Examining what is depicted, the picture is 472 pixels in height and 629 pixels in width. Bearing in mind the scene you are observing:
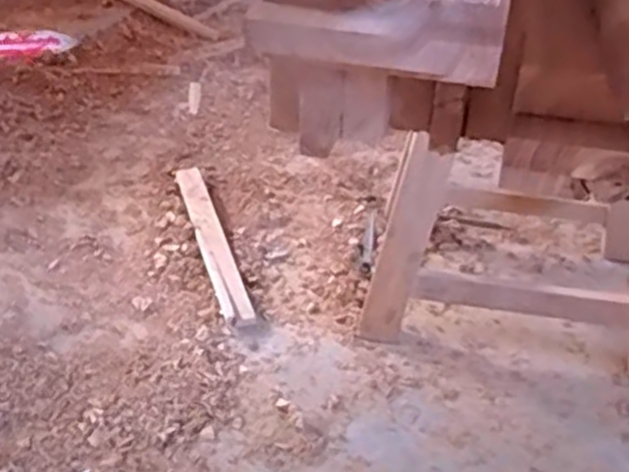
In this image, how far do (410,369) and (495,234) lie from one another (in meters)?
0.406

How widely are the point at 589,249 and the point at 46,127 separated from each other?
3.810 ft

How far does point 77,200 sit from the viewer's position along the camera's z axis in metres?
1.410

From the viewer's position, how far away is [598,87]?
390mm

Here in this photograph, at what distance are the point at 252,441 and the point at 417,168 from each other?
17.05 inches

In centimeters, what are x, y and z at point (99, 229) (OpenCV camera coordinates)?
(-38.6, -1.2, 132.8)

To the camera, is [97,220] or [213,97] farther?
[213,97]

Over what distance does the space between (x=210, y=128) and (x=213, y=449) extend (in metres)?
0.926

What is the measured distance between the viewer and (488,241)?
1.322m

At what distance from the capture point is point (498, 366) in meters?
1.051

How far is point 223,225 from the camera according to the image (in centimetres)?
131.1

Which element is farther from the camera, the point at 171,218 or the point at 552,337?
the point at 171,218

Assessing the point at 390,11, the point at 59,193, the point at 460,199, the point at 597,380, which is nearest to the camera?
the point at 390,11

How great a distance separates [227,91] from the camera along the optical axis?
6.076 feet

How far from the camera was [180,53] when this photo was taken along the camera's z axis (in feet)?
6.689

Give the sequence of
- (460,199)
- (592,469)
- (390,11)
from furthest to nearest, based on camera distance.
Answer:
(460,199), (592,469), (390,11)

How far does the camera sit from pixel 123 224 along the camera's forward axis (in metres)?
1.342

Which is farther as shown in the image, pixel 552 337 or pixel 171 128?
pixel 171 128

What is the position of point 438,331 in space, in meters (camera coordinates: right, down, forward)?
(0.188, 0.145, 1.117)

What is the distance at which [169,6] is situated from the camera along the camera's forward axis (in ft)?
7.372

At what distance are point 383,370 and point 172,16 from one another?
4.864 ft

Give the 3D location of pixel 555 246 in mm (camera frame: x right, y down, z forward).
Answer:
(431, 20, 1323)
